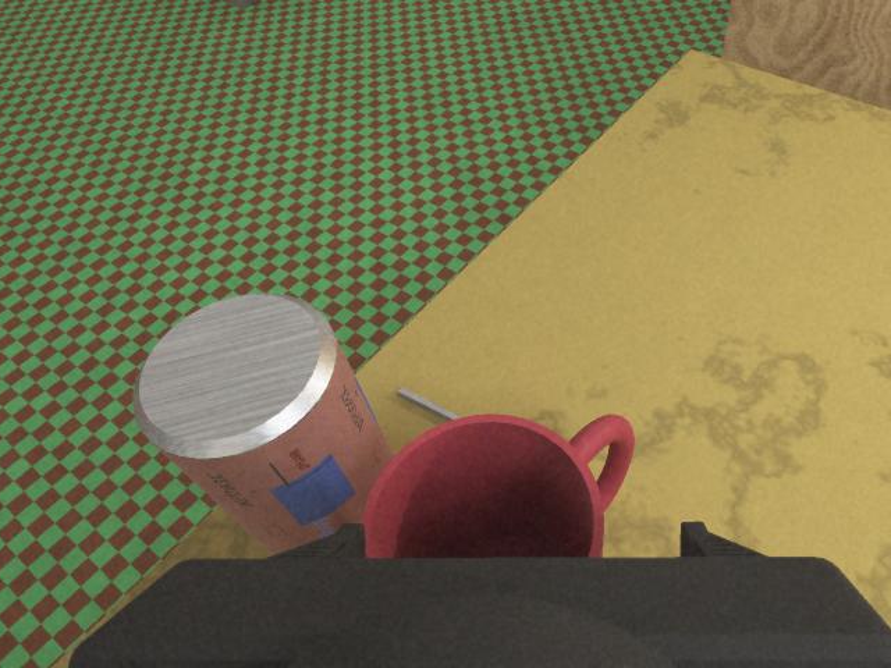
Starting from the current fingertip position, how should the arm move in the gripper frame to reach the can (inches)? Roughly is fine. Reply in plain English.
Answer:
3 inches to the left, 1 inch up and 2 inches forward in the hand's frame.
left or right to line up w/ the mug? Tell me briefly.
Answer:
From what I can see, left.
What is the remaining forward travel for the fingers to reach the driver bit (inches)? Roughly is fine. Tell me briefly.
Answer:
Still 7 inches.
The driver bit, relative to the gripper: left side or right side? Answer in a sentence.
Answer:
I'd say left.
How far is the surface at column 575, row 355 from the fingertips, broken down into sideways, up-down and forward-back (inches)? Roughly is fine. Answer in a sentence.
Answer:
Shift 1 inch to the right, 1 inch up and 8 inches forward.
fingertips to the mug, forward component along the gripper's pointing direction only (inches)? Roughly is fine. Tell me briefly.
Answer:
Roughly 4 inches.
